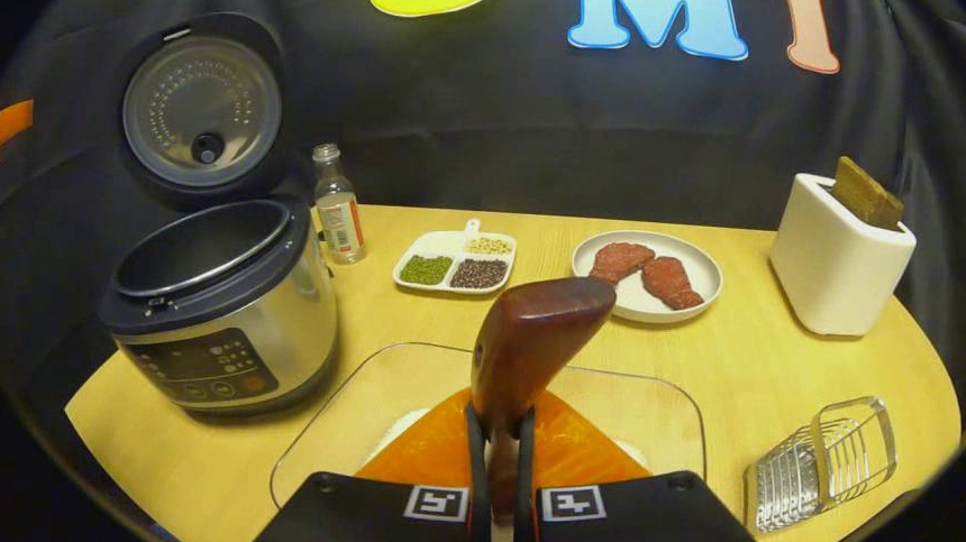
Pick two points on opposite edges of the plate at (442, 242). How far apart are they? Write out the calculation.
True size ≈ 16.2 cm
Edge pixels: (406, 251), (514, 260)
Size in pixels = √((514 − 406)² + (260 − 251)²) = 108 px
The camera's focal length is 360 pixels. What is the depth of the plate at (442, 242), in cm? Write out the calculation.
Depth = focal length × true size / size in pixels = 360 × 16.2 / 108 = 54.0 cm
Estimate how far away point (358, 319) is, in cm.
39.4
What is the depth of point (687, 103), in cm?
58.7
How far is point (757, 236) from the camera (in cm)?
55.4
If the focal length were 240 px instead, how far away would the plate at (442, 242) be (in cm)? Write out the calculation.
Depth = focal length × true size / size in pixels = 240 × 16.2 / 108 = 36.0 cm
